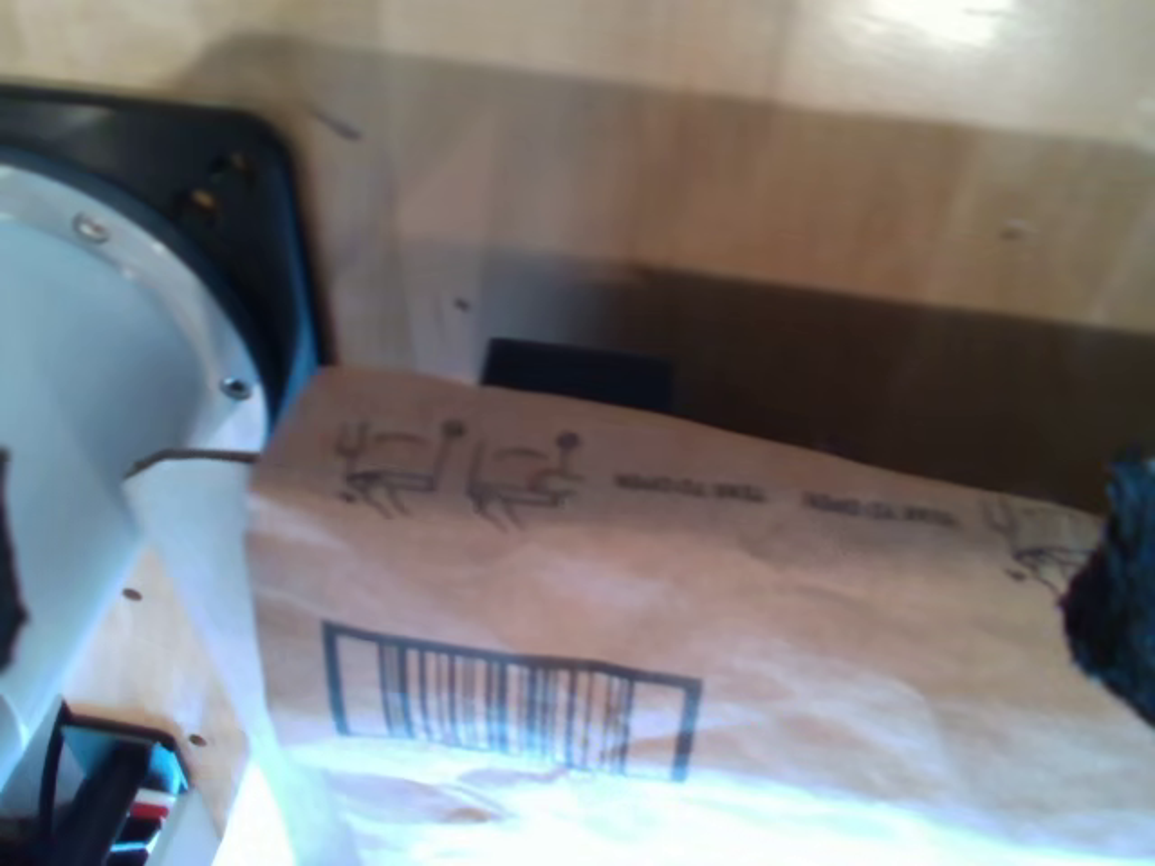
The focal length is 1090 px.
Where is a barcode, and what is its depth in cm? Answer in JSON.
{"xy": [571, 713], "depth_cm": 21.7}
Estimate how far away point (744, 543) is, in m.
0.194
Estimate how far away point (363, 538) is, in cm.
19.8
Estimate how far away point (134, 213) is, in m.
0.271
